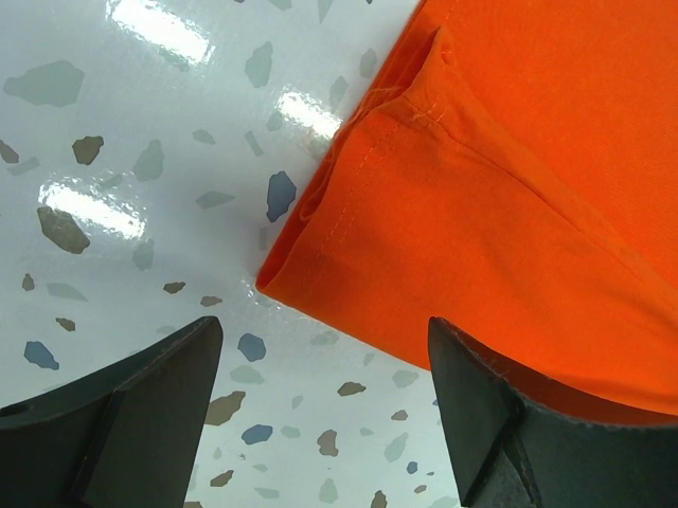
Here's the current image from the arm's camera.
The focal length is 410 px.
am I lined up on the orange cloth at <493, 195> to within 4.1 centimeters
No
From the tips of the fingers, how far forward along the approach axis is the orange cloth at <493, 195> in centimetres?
7.8
